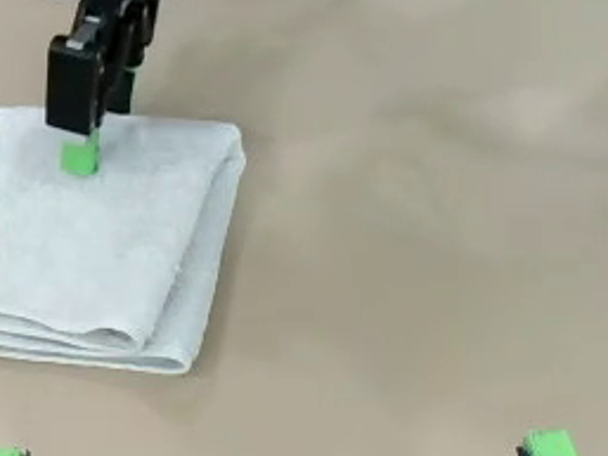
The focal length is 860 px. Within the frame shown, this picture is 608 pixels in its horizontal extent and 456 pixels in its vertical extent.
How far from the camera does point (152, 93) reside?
0.612m

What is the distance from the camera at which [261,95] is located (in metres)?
0.607

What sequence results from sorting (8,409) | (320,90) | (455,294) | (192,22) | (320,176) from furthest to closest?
(192,22) → (320,90) → (320,176) → (455,294) → (8,409)

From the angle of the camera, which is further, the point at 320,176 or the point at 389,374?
the point at 320,176

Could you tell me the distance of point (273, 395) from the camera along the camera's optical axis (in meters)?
0.468

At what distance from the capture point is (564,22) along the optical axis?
65.1 centimetres

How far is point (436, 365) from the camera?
0.477m

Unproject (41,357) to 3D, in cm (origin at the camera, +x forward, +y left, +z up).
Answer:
(48.5, 15.4, -7.7)

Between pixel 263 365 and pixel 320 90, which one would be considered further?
pixel 320 90

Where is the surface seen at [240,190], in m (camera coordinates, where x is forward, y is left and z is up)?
(0.557, 0.042, 0.025)

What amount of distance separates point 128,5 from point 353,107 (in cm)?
18.7

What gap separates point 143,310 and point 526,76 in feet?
1.083

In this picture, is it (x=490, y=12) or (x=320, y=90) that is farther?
(x=490, y=12)

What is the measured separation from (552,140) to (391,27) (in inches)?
6.25

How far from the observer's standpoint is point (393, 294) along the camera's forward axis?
19.92 inches

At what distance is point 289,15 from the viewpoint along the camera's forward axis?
660mm

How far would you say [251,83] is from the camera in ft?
2.013

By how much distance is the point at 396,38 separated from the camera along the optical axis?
641mm

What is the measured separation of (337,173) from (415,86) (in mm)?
101

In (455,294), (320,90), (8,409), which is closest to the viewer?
(8,409)

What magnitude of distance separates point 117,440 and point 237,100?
0.264m

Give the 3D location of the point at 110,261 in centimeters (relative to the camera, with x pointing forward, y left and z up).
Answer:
(51.5, 11.8, -2.0)

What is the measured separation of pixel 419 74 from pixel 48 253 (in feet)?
0.958
